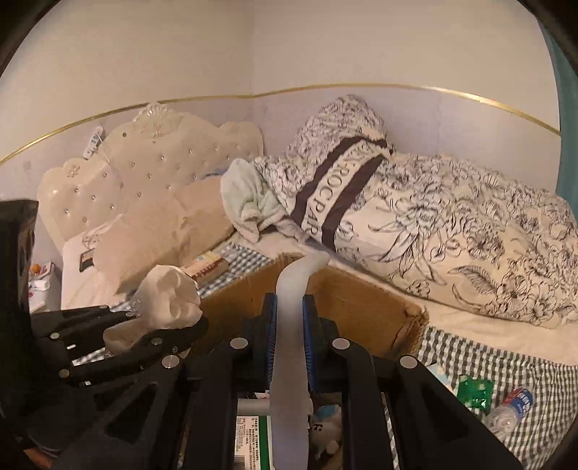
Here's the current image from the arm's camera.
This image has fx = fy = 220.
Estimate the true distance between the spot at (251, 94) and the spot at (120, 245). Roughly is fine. The distance is about 1.57 m.
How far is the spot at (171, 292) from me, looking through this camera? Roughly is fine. The camera is 0.12 m from the spot at (171, 292).
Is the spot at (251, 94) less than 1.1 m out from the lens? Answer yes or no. no
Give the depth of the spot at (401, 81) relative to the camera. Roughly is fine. Close to 0.81 m.
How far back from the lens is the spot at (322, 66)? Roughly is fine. Depth: 1.05 m.
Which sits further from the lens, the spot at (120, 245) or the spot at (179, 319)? The spot at (120, 245) is the farther one.
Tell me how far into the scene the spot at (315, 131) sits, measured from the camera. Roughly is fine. Around 0.73 m.
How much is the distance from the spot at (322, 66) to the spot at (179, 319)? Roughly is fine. The distance is about 1.49 m.
